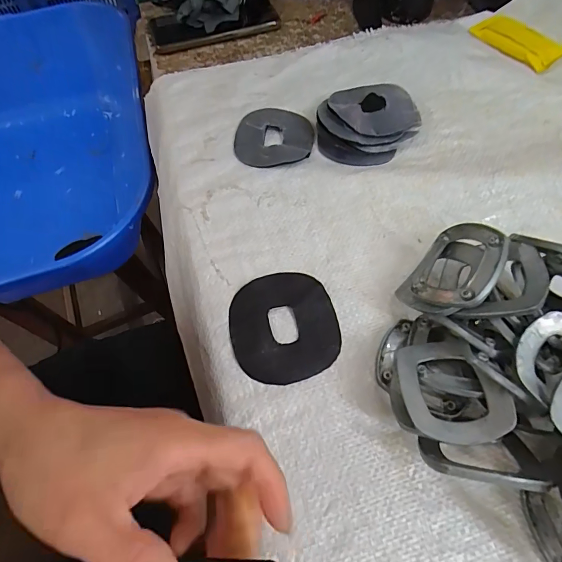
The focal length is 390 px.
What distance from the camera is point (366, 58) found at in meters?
0.441

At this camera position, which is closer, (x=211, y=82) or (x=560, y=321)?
(x=560, y=321)

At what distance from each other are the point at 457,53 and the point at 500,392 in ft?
1.252

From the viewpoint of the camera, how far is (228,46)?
1.525 ft

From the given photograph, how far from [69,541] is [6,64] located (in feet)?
2.960

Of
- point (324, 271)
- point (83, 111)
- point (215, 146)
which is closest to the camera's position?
point (324, 271)

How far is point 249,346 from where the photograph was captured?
282mm

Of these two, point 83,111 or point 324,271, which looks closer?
point 324,271

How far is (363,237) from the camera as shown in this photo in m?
0.324

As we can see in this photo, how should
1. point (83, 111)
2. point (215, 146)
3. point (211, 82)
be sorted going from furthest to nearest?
point (83, 111)
point (211, 82)
point (215, 146)

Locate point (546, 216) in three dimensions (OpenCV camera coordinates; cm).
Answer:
(21.9, -5.4, 32.3)

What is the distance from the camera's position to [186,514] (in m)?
0.228

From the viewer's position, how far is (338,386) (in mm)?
269

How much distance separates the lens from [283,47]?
0.466 metres

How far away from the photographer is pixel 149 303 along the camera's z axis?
0.864m

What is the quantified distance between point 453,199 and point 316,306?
155 millimetres

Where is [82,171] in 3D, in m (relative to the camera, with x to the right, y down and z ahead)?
(-0.390, -0.215, 0.733)

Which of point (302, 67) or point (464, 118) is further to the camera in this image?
point (302, 67)

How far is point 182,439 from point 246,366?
0.095m

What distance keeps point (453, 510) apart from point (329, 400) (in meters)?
0.089

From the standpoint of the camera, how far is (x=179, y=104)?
404 millimetres

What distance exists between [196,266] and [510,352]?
8.88 inches

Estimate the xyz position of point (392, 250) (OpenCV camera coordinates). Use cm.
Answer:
(9.0, -2.5, 31.8)
